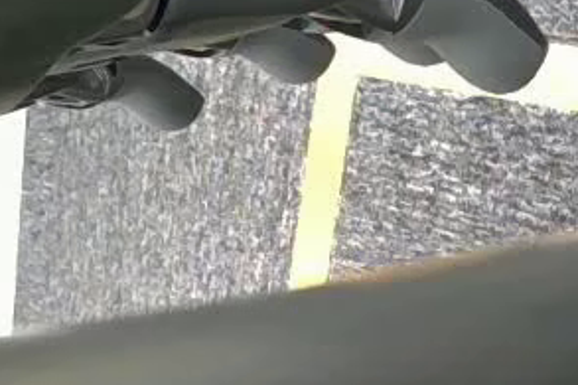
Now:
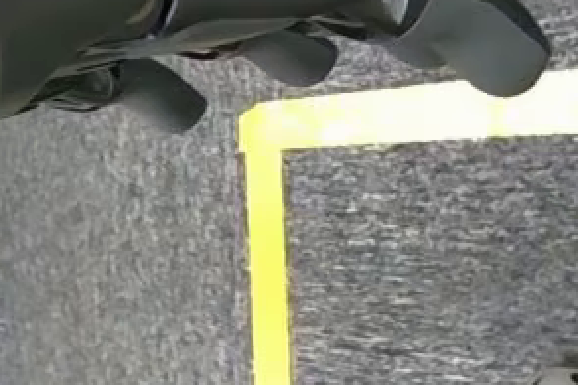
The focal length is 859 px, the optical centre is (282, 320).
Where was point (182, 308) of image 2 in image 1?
[227, 214]
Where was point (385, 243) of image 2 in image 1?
[444, 195]
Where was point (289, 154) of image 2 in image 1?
[364, 82]
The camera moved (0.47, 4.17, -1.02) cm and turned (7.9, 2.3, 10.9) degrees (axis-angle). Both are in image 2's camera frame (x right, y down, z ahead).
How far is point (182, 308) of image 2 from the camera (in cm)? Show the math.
In image 1: (227, 214)
Lens distortion: small
With the camera's turn undone = (227, 214) rotated by (-7.9, -2.3, -10.9) degrees = (185, 348)
Parallax in y = 348 − 308 = 40 px
Pixels from centre = 348 − 320 = 28 px
Depth = (focal length × move down − pixels from centre × move ahead) / parallax = (859 × 4.17 − 28 × (-1.02)) / 40 = (3582.03 − (-28.56)) / 40 = 3610.59 / 40 = 90.3 cm
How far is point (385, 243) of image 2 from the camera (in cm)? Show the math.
In image 1: (444, 195)
Lens distortion: small
With the camera's turn undone = (444, 195) rotated by (-7.9, -2.3, -10.9) degrees = (392, 290)
Parallax in y = 290 − 243 = 47 px
Pixels from centre = 290 − 320 = -30 px
Depth = (focal length × move down − pixels from centre × move ahead) / parallax = (859 × 4.17 − (-30) × (-1.02)) / 47 = (3582.03 − 30.6) / 47 = 3551.43 / 47 = 75.6 cm
